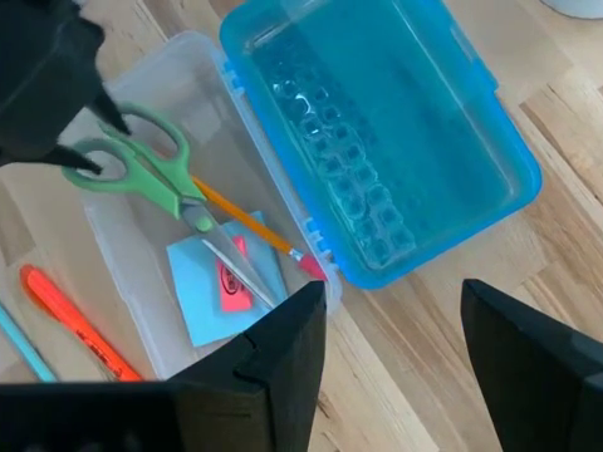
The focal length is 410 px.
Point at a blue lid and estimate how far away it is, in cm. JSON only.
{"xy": [378, 126], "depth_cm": 29.3}
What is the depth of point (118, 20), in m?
0.34
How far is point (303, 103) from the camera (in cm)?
30.4
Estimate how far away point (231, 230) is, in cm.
29.2
